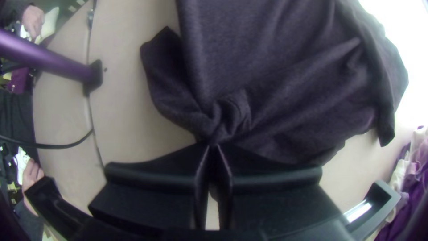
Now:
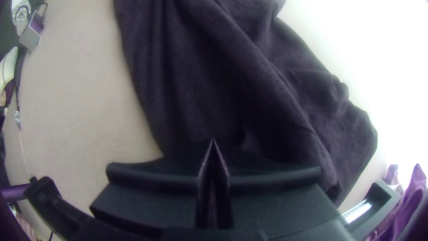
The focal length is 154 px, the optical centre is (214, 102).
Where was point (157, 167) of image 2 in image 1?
on the gripper
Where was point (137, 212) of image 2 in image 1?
on the gripper
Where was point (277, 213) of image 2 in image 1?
on the gripper
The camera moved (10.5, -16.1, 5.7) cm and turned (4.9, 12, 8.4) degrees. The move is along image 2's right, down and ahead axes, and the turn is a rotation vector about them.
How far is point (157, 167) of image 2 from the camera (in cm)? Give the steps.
Same point in image 1: it moves with the camera, so can't triangulate
Estimated depth ≈ 4.5 cm
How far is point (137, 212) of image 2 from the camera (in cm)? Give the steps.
Same point in image 1: it moves with the camera, so can't triangulate
Estimated depth ≈ 2.8 cm
